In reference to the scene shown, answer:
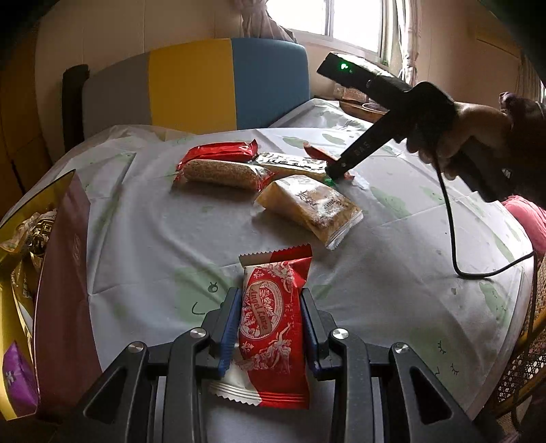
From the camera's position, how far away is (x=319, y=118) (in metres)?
0.764

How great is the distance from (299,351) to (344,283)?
6.9 centimetres

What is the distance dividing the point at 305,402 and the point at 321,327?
36mm

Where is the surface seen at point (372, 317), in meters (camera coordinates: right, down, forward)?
(0.066, 0.051, 0.114)

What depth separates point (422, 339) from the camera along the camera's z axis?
98 millimetres

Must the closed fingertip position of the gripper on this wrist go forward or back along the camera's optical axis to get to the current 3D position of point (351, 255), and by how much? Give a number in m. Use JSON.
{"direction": "forward", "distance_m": 0.024}

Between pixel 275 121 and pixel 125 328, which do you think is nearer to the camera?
pixel 125 328

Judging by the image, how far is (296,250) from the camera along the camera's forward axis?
122 millimetres

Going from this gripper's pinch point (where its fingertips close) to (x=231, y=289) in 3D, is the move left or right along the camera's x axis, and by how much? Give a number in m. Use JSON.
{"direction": "left", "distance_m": 0.020}

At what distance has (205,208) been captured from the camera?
190mm

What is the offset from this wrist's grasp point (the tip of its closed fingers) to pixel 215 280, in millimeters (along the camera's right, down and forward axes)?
(-34, -7, 1)

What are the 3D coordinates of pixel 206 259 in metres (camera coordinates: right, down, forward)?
(-0.043, 0.016, 0.144)

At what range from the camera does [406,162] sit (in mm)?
346

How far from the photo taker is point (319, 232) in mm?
154

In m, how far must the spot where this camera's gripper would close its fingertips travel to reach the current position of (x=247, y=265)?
0.023

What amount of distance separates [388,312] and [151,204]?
9.07 inches

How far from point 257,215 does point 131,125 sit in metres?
0.835

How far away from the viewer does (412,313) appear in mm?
113

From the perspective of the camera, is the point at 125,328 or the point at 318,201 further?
the point at 318,201

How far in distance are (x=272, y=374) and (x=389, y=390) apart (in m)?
0.050

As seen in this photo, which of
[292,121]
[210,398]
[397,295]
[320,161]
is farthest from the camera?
[292,121]

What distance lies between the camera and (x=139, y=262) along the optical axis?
5.36 inches

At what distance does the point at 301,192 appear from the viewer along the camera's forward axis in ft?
0.582

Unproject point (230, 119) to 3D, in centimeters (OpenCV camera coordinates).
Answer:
(-16.4, -51.3, 80.0)

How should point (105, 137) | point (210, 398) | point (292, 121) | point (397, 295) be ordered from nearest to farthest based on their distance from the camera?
1. point (210, 398)
2. point (397, 295)
3. point (105, 137)
4. point (292, 121)

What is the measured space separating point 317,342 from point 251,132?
1.320 feet
